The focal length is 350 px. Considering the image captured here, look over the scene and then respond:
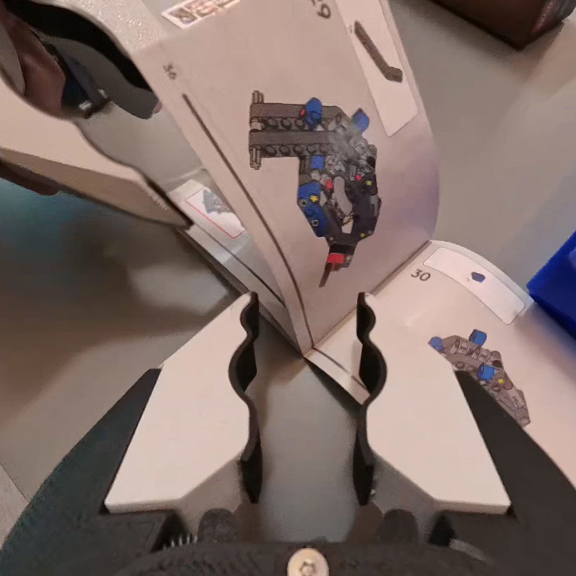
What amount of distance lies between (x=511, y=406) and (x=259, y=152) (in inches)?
6.33

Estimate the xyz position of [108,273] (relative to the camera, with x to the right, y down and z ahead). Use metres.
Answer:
(-0.101, -0.006, 0.208)

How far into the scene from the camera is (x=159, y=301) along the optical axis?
19.8 centimetres

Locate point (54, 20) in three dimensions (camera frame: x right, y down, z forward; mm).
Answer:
(-85, -96, 147)

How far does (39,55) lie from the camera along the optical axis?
0.603 ft

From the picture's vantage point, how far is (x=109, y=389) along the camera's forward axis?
175 millimetres

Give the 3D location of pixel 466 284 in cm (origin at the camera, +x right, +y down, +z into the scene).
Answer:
(10.1, -0.1, 19.3)

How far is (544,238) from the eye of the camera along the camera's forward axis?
0.206m

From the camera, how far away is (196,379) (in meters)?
0.088

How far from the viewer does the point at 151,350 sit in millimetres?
184

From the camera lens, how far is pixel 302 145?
0.452 feet

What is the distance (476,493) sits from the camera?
5.8cm

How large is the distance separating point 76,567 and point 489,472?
0.072 meters

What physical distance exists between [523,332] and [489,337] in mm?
19

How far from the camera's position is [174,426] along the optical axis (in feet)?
0.245
